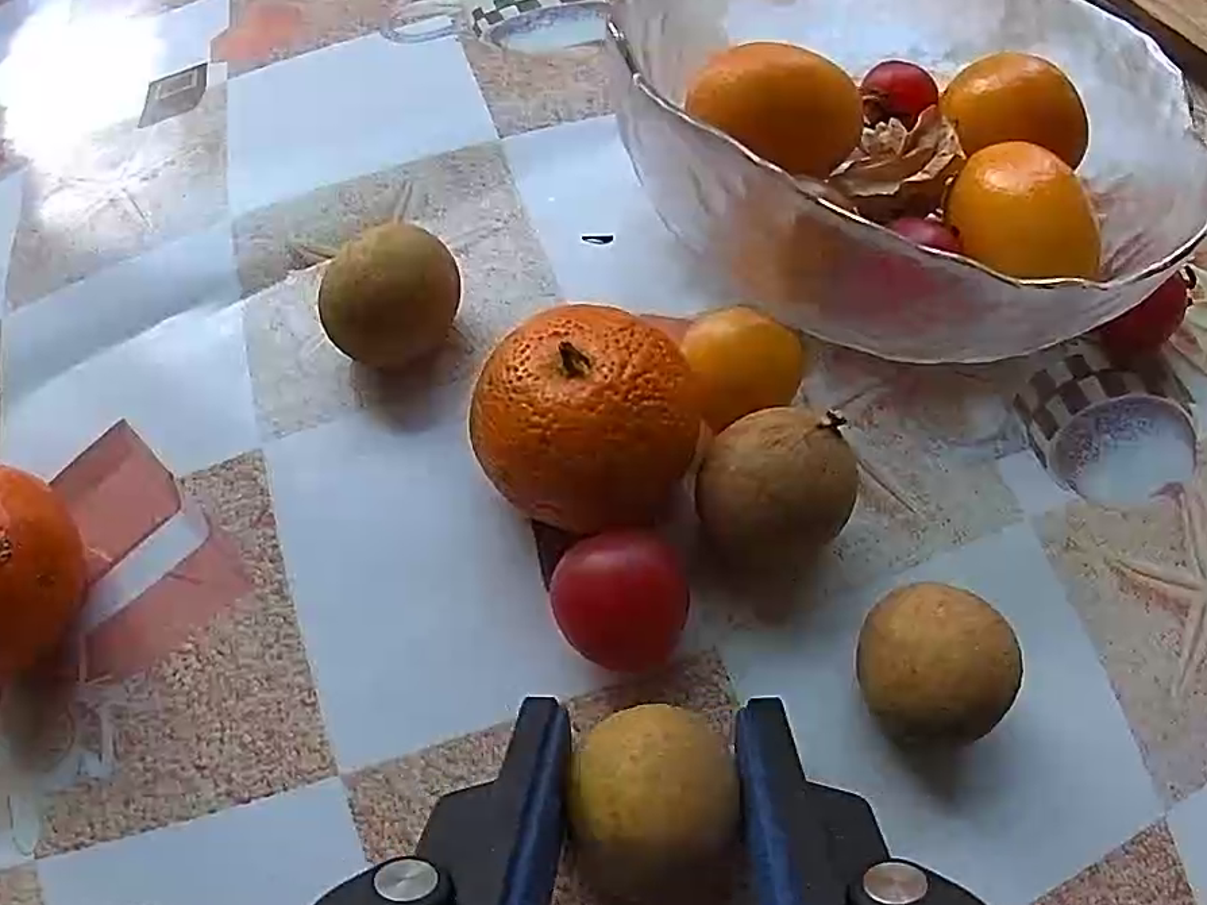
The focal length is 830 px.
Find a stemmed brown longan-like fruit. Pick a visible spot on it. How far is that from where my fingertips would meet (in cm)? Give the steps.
Where the fingertips would meet: at (652, 727), depth ≈ 13.1 cm
Stemmed brown longan-like fruit: at (778, 482), depth ≈ 12.4 cm
Ahead = object depth - fingertip depth = 12.4 - 13.1 = -0.7 cm
Right of the fingertips ≈ 1.9 cm
Down from the fingertips ≈ -3.9 cm
Straight-line distance = √(ahead² + right² + down²) = √((-0.7)² + 1.9² + (-3.9)²) = 4.4 cm
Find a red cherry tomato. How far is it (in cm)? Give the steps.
Pixel: (620, 597)
Edge pixels: (619, 531), (619, 674)
Size in pixels = 674 - 531 = 143 px
Physical size ≈ 2.2 cm
Depth = focal length × physical size / size in pixels = 830 × 2.2 / 143 = 12.8 cm
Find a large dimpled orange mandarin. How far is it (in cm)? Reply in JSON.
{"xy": [586, 415], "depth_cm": 11.9}
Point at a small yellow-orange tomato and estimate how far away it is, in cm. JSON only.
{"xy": [744, 368], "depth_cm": 13.6}
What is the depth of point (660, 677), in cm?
13.3
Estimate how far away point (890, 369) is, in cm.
16.0
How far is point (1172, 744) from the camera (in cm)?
13.2
